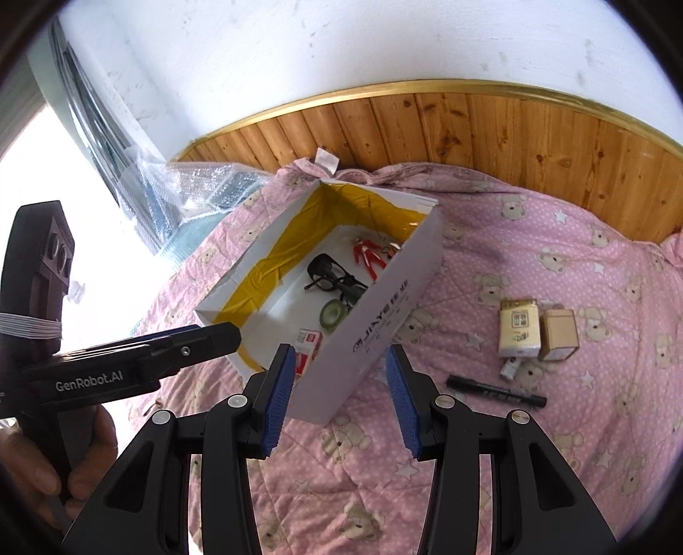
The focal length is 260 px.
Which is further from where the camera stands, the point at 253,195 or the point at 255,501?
the point at 253,195

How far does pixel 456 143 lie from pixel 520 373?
1.263 ft

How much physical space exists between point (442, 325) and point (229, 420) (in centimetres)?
31.9

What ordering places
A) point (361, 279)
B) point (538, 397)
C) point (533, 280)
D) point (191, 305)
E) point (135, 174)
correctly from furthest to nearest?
1. point (135, 174)
2. point (191, 305)
3. point (361, 279)
4. point (533, 280)
5. point (538, 397)

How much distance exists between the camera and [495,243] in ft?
1.18

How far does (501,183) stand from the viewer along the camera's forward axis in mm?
380

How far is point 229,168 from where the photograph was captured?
76.0 cm

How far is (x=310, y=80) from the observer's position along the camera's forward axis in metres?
0.43

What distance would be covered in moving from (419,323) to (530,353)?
16.1 cm

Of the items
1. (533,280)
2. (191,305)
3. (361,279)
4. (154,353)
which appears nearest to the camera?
(154,353)

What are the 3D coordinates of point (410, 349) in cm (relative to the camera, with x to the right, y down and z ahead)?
(9.5, 8.8, 33.4)

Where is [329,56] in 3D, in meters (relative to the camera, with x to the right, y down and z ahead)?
(-0.016, -0.427, 0.359)

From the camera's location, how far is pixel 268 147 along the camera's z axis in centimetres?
67.3

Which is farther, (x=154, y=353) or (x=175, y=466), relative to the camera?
(x=154, y=353)

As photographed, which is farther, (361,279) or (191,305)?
(191,305)

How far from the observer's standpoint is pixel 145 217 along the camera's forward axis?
0.90 meters

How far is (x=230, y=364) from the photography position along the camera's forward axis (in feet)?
1.39

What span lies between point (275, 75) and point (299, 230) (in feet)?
1.27

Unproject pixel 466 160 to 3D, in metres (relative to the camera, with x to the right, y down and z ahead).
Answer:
(0.235, -0.224, 0.405)

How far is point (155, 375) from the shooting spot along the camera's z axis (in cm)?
8.6

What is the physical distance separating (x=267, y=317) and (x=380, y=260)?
0.22 metres

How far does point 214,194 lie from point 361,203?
22.24 inches

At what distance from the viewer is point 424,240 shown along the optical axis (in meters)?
0.31
